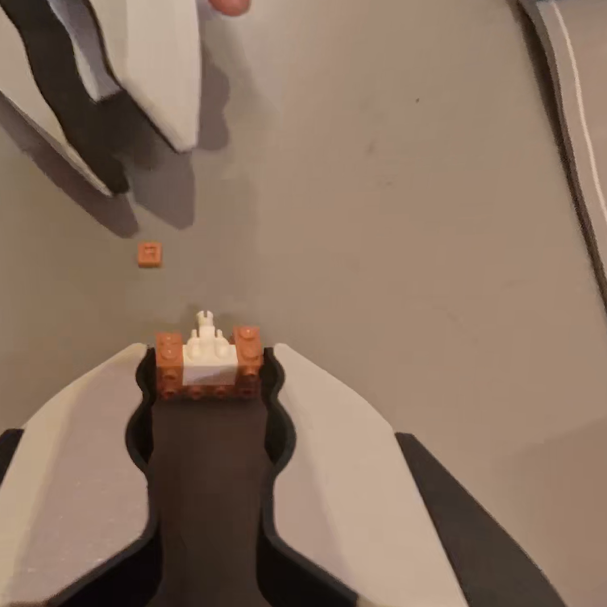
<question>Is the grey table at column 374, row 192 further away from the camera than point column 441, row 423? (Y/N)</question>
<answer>Y.</answer>
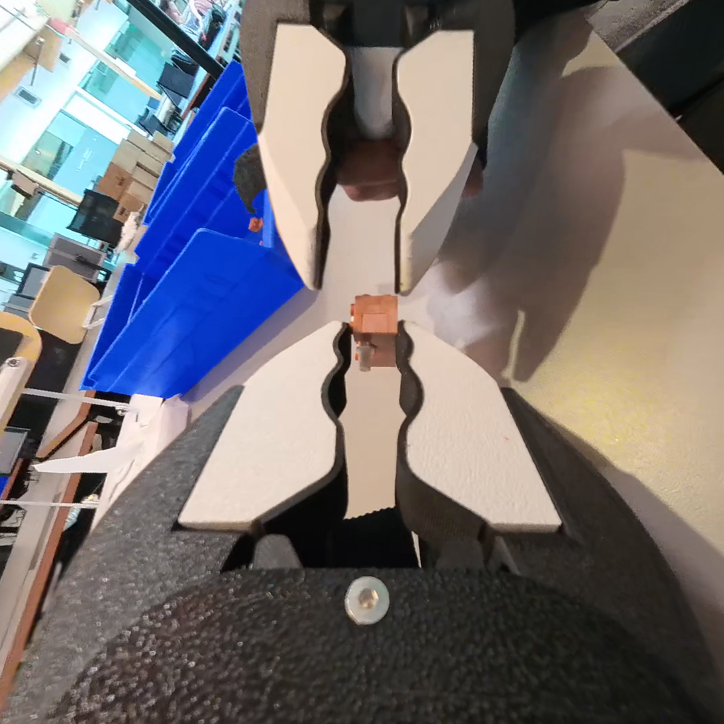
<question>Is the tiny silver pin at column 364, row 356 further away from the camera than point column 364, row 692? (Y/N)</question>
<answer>Y.</answer>
